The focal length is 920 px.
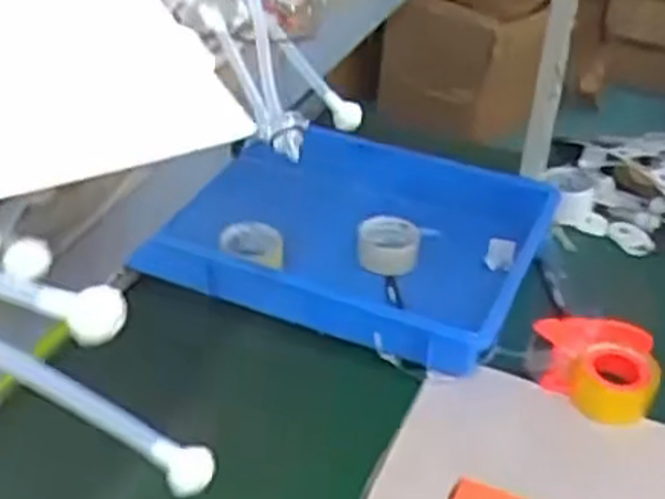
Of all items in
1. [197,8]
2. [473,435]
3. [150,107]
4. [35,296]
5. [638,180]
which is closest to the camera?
[35,296]

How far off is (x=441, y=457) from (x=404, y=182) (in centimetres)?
57.8

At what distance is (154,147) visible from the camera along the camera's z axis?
474 millimetres

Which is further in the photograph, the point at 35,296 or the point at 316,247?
the point at 316,247

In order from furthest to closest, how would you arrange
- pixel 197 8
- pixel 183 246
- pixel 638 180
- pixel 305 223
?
1. pixel 638 180
2. pixel 305 223
3. pixel 183 246
4. pixel 197 8

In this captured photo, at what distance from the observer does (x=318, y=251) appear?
1.32 m

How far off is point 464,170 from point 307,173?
26.1 cm

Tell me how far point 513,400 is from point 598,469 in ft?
0.40

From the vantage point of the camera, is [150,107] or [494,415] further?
[494,415]

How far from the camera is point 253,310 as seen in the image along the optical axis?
119.7 centimetres

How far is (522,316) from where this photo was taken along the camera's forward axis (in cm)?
113.3

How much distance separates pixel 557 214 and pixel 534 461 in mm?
418

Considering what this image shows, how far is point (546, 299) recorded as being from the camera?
1.16 metres

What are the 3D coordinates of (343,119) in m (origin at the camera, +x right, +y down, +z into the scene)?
(0.006, -0.064, 0.459)

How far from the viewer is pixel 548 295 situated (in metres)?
1.17

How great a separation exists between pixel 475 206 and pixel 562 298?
0.951 ft

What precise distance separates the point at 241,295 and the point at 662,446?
1.767 ft

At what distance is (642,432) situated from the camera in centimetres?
101.6

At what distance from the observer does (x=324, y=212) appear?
1.28 m

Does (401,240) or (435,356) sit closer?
(435,356)

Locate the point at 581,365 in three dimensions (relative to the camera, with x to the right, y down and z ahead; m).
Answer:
(0.294, 0.137, 1.069)

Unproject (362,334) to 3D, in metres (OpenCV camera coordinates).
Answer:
(0.037, 0.105, 1.130)

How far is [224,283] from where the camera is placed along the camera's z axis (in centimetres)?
116.7
